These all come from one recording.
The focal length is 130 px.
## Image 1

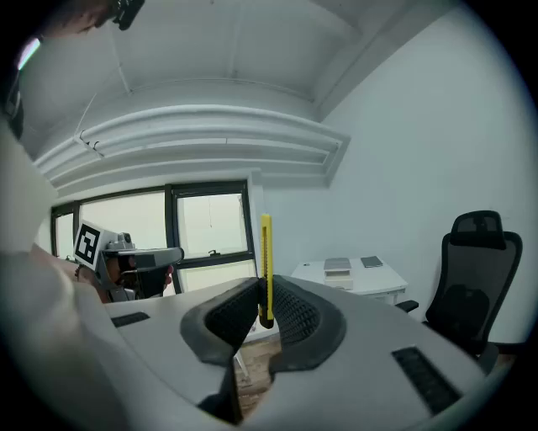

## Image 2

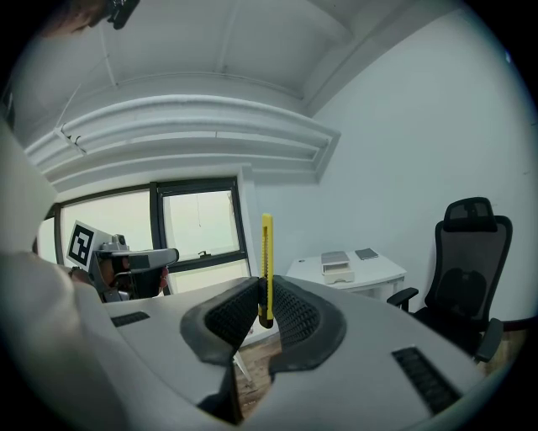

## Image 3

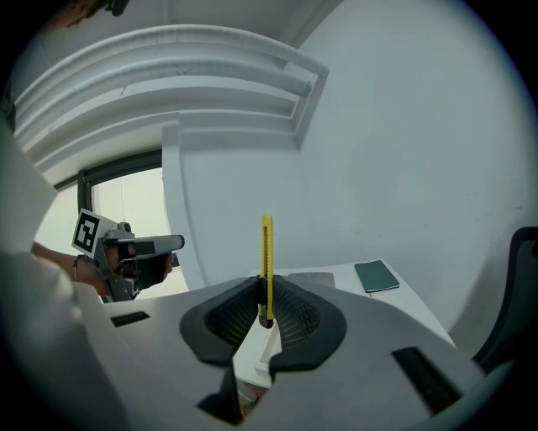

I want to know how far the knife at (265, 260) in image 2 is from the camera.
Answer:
0.11 m
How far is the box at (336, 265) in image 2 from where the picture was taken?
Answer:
0.79 m
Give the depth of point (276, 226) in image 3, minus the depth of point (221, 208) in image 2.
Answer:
-0.44 m
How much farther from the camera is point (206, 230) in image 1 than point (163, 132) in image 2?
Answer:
0.60 m
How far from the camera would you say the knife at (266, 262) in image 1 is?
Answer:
0.11 m
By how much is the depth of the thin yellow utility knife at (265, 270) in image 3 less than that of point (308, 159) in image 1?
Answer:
1.47 m
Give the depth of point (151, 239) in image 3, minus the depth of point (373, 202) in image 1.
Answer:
-0.88 m
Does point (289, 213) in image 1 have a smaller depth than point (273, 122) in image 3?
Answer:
no
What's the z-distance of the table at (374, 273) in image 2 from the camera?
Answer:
0.62 m
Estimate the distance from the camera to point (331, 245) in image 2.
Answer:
1.53 m
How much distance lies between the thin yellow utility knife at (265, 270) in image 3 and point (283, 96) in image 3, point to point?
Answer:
1.27 m
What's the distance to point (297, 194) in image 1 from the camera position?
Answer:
1.45 m
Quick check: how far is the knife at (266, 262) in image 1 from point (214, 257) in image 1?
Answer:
1.39 m
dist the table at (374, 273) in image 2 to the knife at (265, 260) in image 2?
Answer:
0.90 m
